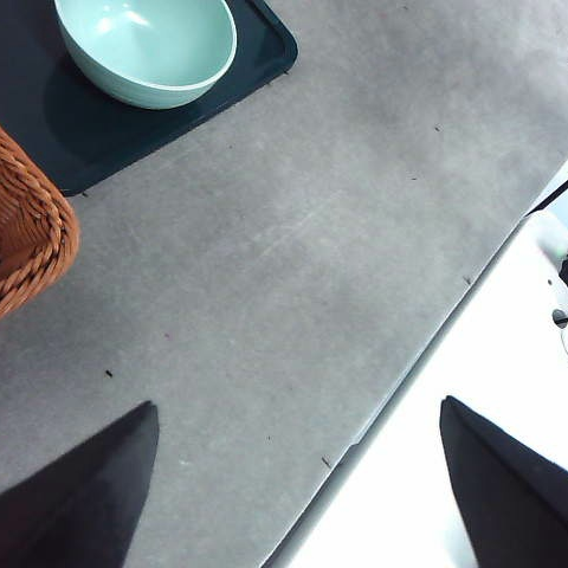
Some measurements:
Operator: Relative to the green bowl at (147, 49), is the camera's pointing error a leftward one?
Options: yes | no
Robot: no
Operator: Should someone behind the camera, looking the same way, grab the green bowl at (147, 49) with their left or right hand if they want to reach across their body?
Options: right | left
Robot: right
